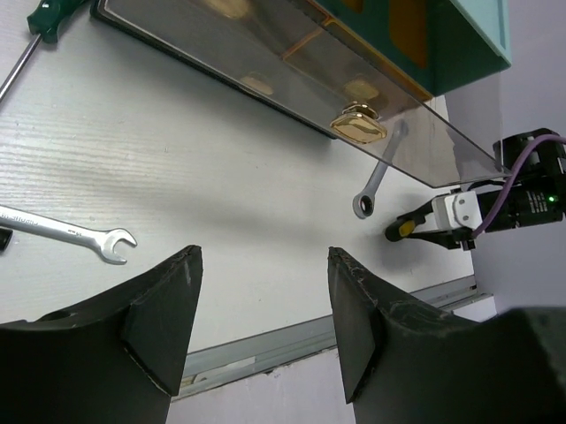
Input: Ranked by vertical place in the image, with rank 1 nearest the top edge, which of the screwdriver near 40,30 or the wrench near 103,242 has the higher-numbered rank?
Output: The wrench
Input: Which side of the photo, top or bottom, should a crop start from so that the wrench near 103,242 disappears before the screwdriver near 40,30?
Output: Bottom
